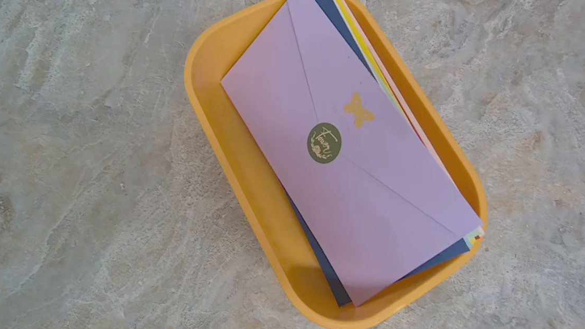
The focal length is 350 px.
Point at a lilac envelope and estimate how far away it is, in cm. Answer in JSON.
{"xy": [382, 207], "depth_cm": 25.0}
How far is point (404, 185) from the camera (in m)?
0.242
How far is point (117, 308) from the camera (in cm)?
27.7
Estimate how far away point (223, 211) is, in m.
0.303
